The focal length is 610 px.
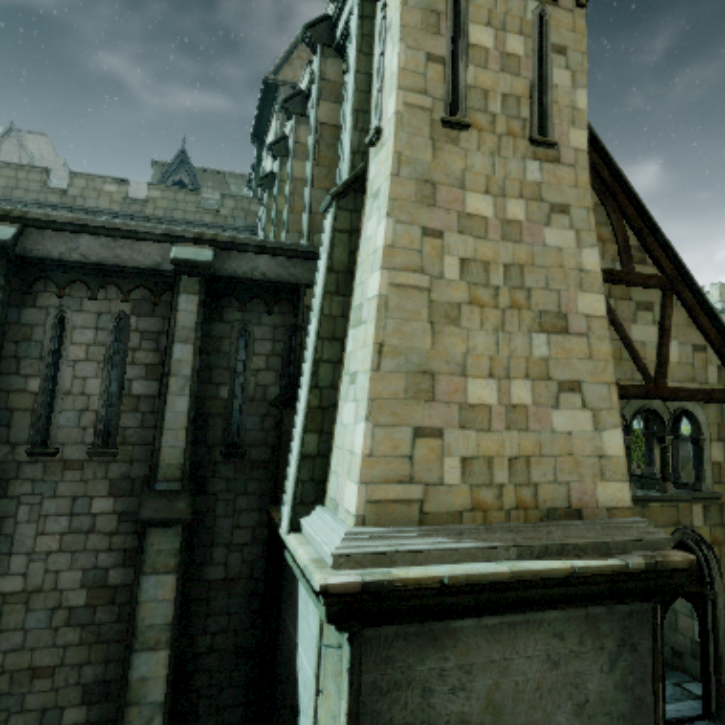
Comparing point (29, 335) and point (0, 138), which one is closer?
point (29, 335)

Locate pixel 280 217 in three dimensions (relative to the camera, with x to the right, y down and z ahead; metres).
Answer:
(-2.57, -4.74, 19.58)

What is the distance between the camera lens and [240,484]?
1239 cm

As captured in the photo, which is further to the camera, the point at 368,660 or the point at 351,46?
the point at 351,46

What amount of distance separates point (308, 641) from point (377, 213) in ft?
20.6

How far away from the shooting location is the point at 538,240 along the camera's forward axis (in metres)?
9.38

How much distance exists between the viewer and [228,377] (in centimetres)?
1244

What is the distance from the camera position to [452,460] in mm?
8555

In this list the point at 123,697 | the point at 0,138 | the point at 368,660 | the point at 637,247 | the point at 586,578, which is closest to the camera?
the point at 368,660

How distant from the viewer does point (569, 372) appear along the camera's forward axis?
363 inches

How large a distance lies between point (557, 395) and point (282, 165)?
45.2 ft

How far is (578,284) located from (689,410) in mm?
5333

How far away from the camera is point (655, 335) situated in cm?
1259

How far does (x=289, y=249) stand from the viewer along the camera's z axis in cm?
1249

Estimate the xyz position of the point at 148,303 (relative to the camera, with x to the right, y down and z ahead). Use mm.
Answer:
(-4023, -1206, 12125)

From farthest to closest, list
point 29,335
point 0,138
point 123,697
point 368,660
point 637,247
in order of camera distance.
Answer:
1. point 0,138
2. point 637,247
3. point 29,335
4. point 123,697
5. point 368,660

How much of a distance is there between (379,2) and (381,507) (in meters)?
8.61

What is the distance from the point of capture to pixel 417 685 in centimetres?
780

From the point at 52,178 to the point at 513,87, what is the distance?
82.9 metres

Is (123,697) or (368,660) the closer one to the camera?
(368,660)

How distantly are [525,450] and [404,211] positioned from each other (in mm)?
3906

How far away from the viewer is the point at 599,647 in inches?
333

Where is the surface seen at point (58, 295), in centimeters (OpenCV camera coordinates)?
(-544, -129, 1167)
